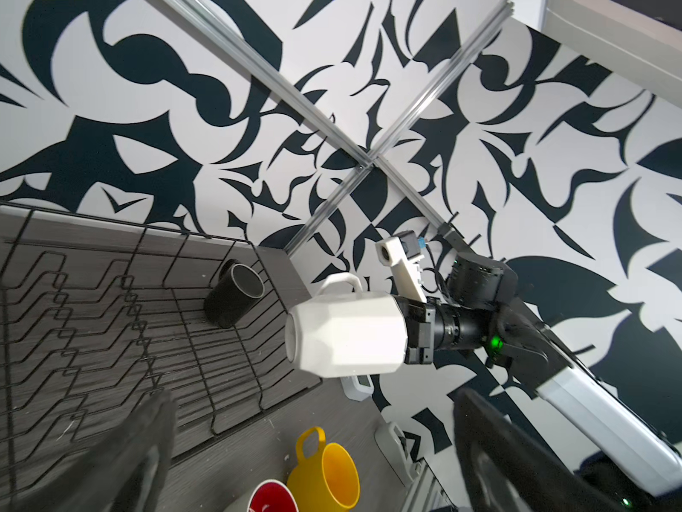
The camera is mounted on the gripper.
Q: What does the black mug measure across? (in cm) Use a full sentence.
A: Measured across, the black mug comes to 8.0 centimeters.
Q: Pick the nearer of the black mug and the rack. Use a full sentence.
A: Of the rack and the black mug, the one nearer the lens is the rack.
